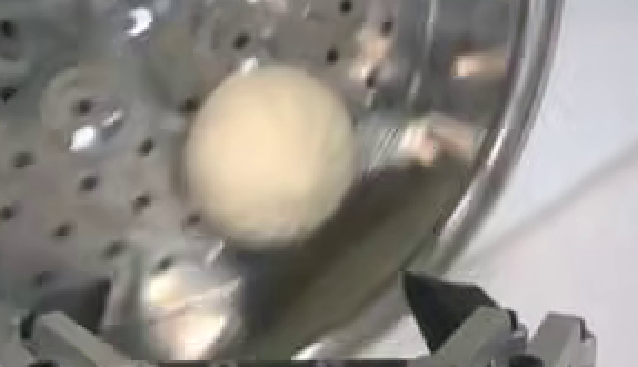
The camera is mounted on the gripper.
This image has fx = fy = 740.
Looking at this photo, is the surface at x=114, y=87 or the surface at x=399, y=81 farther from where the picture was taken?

surface at x=399, y=81

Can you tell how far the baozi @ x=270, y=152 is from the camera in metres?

0.298

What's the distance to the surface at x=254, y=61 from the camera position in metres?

0.314

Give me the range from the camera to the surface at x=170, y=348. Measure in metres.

0.307

